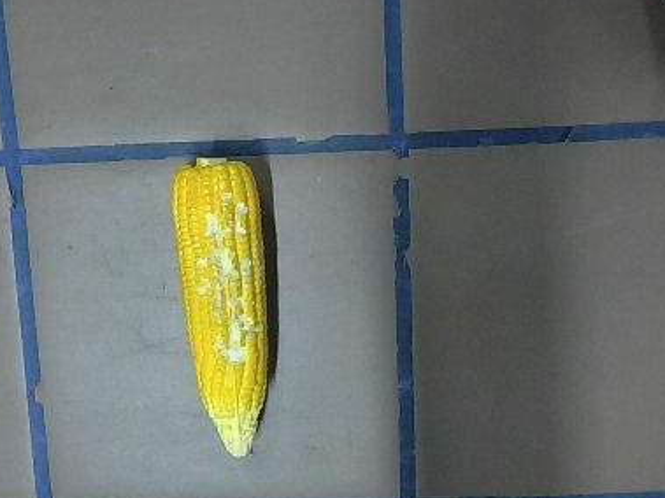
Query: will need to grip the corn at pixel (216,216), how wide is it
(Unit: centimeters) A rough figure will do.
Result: Roughly 5 centimeters
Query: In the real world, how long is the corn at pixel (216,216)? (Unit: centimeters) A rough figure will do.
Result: Roughly 18 centimeters
